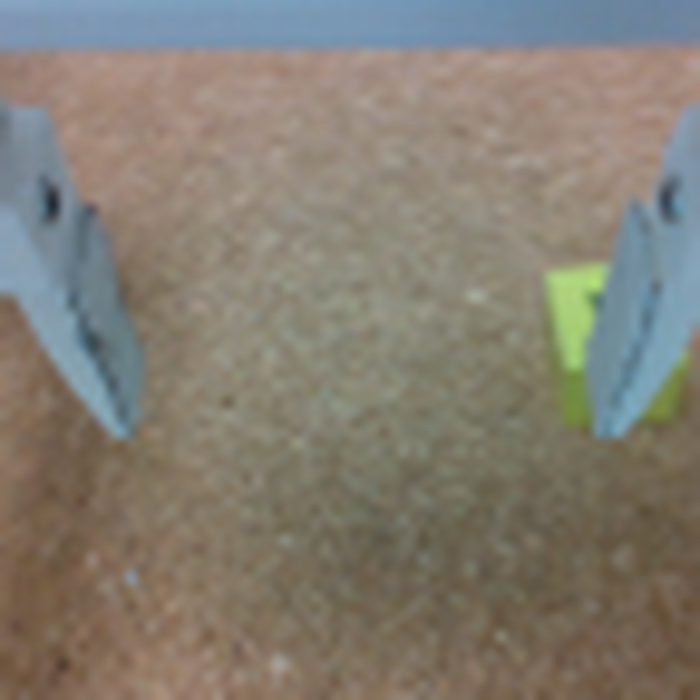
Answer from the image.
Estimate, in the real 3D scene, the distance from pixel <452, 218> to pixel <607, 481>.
4.3 inches

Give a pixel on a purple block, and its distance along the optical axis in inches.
Not found

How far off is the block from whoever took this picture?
11.2 inches

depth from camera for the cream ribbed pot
No cream ribbed pot in view

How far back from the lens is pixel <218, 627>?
11.3 inches

